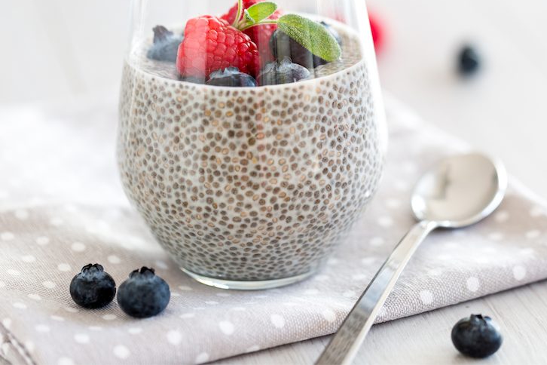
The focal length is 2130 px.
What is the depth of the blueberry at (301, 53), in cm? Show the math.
Edges: (271, 53), (341, 39)
Actual span ≈ 2.1 cm
Apparent span = sqrt((341 - 271)^2 + (53 - 39)^2) = 71 px
Distance from the camera = focal length * actual span / apparent span = 2130 * 2.1 / 71 = 63.0 cm
